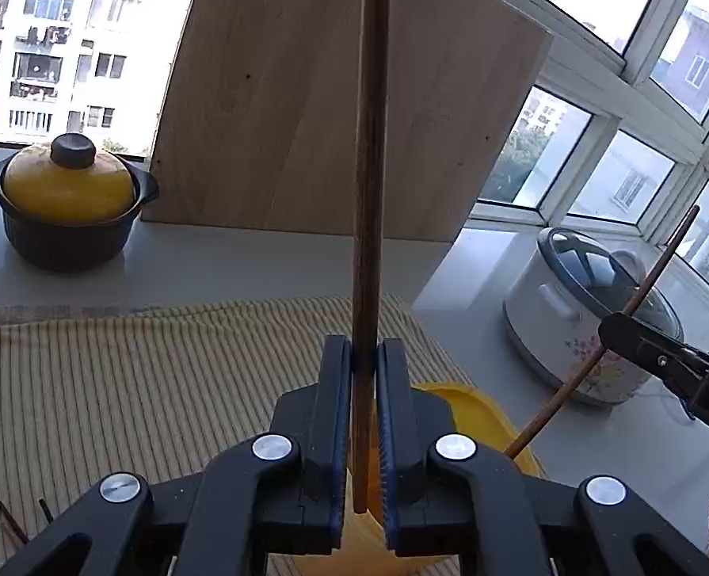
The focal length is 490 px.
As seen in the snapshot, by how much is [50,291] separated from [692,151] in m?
1.76

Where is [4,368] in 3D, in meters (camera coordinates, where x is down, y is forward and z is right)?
(0.077, 0.331, -0.293)

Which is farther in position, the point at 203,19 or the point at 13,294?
the point at 203,19

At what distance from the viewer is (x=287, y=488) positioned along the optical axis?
0.08m

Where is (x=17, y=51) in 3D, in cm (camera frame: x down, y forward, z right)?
(-27.2, 43.7, -41.5)

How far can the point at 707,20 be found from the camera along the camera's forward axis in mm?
981

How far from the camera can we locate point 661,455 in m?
0.62

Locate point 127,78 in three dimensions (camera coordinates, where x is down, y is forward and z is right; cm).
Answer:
(-26.0, 53.6, -29.4)

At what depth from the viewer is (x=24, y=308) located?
1.264 ft

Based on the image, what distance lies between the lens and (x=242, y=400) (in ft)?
1.41

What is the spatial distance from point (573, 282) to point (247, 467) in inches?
22.50

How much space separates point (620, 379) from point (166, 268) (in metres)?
0.59

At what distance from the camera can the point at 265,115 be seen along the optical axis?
0.55 meters

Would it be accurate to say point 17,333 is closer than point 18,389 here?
No

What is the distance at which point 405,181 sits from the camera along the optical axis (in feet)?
2.40

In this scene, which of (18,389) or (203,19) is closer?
(18,389)

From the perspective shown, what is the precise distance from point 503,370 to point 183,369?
1.370 ft

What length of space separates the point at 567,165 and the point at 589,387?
0.70 metres

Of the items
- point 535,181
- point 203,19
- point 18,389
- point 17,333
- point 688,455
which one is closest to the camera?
point 18,389

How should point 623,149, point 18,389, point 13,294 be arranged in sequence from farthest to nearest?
point 623,149 → point 13,294 → point 18,389

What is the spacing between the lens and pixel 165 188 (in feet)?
1.81

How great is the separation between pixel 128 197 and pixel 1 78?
26.0 cm

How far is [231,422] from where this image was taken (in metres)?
0.41
